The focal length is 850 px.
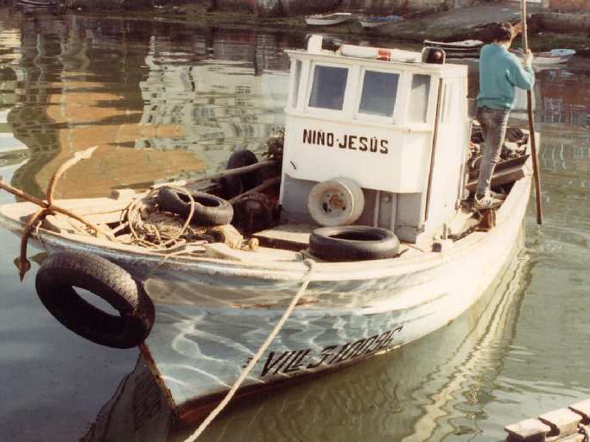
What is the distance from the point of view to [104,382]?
8.40 m

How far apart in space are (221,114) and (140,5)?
3526 cm

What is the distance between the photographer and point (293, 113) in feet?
29.6

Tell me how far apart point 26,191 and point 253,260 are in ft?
26.9

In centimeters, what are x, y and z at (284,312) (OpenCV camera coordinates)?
(-9, 80, 733)

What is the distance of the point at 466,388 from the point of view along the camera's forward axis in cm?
874

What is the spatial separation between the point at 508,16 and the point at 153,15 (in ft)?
76.8

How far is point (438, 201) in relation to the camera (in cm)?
946

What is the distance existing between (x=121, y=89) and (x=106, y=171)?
10.1 meters

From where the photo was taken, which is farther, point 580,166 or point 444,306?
point 580,166

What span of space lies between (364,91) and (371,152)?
2.10 ft

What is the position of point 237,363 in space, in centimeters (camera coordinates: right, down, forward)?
(-51, 129, 763)

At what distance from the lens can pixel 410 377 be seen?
8862 millimetres

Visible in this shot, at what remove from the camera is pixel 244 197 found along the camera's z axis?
378 inches

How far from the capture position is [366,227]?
845 centimetres

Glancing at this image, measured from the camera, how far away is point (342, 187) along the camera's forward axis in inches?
340

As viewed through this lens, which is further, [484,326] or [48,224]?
[484,326]

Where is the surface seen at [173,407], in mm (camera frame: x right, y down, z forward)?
(-1098, 1679, 7646)

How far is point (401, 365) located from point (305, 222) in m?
1.89

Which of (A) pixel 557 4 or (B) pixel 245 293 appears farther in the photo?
(A) pixel 557 4

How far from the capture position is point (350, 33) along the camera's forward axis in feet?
148

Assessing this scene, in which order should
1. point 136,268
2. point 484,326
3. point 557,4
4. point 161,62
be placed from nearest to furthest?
1. point 136,268
2. point 484,326
3. point 161,62
4. point 557,4

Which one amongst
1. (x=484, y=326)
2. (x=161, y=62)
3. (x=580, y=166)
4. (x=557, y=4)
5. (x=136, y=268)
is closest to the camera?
(x=136, y=268)
